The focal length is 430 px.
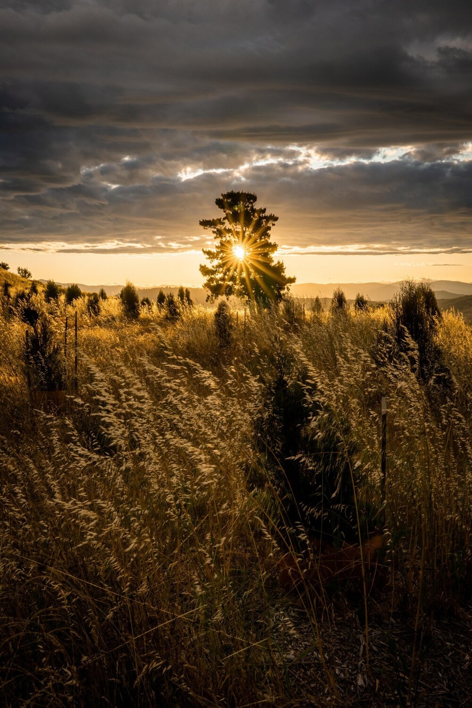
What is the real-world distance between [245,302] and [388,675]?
46.3 feet

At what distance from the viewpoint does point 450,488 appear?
2.78 meters

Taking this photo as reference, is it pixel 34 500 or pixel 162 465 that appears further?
pixel 34 500

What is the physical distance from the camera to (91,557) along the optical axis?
6.99 feet

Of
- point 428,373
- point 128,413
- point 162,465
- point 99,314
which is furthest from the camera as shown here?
point 99,314

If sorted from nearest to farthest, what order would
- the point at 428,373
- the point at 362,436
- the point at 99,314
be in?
the point at 362,436, the point at 428,373, the point at 99,314

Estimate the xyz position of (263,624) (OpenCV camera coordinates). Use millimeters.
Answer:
(126, 1231, 1971)

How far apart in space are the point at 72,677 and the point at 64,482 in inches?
66.3

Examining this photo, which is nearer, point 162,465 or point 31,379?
point 162,465

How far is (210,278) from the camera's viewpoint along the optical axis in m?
26.5

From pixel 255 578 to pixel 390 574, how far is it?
2.33 ft

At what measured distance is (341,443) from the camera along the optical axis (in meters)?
2.32

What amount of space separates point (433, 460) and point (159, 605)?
1.78 metres

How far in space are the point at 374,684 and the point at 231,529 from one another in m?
0.86

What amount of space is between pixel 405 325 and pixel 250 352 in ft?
10.4

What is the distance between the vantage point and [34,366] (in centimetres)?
634

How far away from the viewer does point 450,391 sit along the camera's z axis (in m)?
5.90

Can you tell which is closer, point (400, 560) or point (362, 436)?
point (400, 560)

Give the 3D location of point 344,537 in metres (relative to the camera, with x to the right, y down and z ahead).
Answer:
(0.56, 0.94, 2.23)

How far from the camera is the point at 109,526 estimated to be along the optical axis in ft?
6.63

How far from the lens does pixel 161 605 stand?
6.03ft

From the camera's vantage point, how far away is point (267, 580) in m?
2.35

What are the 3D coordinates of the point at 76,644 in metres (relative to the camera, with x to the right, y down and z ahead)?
(-0.67, 1.21, 1.81)
